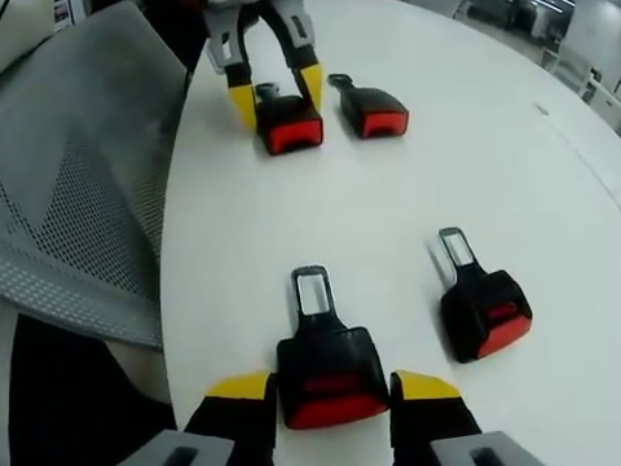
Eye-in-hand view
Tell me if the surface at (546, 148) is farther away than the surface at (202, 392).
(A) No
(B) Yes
B
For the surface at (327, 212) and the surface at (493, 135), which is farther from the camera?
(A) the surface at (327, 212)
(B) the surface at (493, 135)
B
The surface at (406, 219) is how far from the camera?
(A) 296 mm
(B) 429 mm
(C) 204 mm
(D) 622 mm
C
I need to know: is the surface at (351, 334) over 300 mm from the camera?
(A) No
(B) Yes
A
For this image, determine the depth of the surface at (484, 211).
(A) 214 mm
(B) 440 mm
A
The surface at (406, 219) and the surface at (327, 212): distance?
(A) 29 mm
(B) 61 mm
B
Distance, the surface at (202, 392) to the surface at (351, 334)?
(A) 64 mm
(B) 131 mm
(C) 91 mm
C
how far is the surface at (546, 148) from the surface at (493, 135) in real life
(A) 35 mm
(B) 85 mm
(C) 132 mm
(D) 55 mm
C
